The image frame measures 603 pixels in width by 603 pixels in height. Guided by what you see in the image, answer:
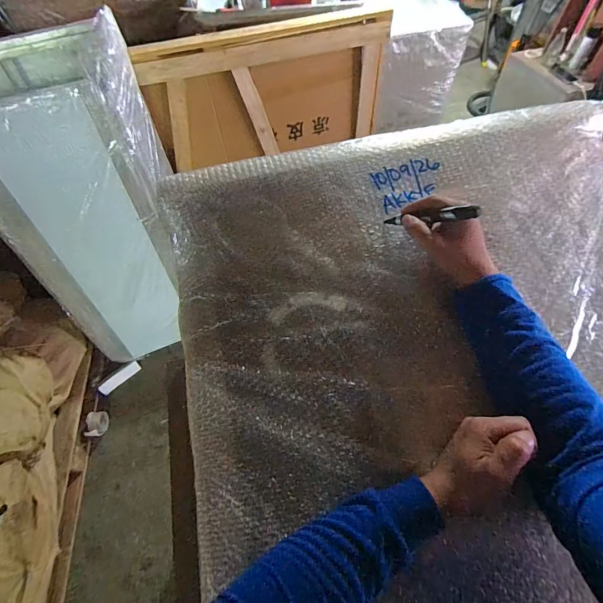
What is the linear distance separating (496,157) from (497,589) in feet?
1.818

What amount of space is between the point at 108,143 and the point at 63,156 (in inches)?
5.11

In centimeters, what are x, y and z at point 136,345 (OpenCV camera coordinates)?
(-73.1, 19.7, 153.5)

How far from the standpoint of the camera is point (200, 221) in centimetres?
53.3

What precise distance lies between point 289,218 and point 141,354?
4.393 ft

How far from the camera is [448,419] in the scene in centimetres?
41.4

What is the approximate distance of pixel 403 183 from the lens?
20.66 inches

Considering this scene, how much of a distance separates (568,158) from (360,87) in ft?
3.161

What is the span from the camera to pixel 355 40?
3.731 feet

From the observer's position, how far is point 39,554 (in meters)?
1.042

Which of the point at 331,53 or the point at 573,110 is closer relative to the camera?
the point at 573,110

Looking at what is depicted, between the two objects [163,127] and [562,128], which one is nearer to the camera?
[562,128]

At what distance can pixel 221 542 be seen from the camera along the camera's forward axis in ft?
1.297

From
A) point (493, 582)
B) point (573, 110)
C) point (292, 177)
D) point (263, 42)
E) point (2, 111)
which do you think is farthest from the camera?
point (263, 42)

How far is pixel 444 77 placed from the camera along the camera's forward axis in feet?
5.892

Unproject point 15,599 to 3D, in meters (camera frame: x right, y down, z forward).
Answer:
(-0.755, 0.784, 0.919)

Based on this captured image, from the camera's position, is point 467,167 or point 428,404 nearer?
point 428,404

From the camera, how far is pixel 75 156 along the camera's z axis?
0.995 m

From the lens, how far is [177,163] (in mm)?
1308

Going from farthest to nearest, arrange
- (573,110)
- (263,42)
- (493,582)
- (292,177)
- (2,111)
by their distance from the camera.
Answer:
(263,42)
(2,111)
(573,110)
(292,177)
(493,582)

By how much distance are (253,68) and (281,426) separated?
1177 millimetres

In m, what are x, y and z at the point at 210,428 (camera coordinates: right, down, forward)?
(-0.120, 0.167, 0.460)

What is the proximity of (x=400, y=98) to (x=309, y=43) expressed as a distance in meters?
0.860
